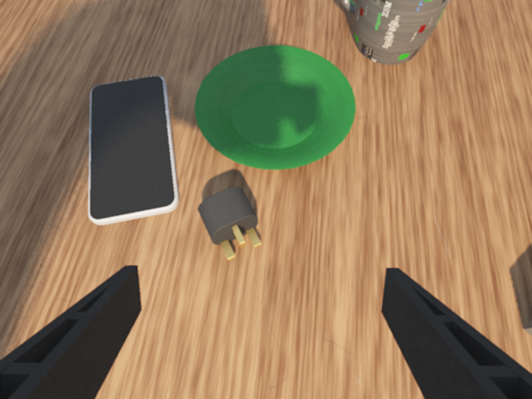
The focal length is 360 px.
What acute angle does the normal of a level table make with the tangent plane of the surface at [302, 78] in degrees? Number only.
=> 61
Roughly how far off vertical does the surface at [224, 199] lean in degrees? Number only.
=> 90
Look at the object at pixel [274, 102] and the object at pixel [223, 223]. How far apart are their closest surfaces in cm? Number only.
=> 2.3
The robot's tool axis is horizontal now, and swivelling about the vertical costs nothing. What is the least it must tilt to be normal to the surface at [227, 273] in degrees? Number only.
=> 90
